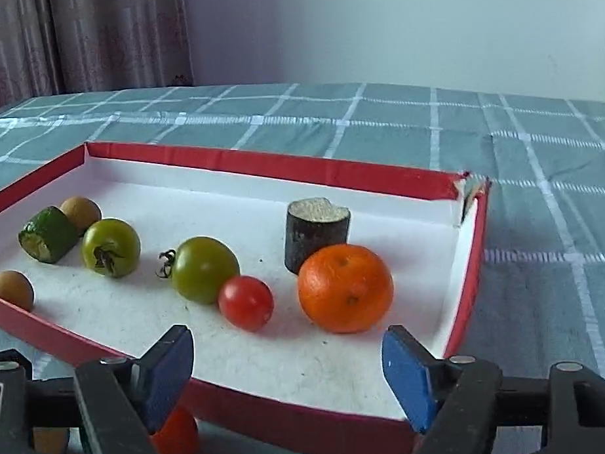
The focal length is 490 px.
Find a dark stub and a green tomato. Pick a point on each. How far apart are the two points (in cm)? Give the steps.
Dark stub: at (317, 234), depth ≈ 25.7 cm
Green tomato: at (204, 270), depth ≈ 24.2 cm
Difference in the image plane ≈ 6.0 cm
Depth difference = 25.7 - 24.2 = 1.5 cm
Total distance = √(difference in the image plane² + depth difference²) = √(6.0² + 1.5²) = 6.2 cm
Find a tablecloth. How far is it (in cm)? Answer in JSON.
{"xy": [589, 201], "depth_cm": 32.2}
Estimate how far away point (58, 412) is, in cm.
8.2
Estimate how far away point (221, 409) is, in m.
0.170
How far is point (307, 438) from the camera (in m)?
0.161
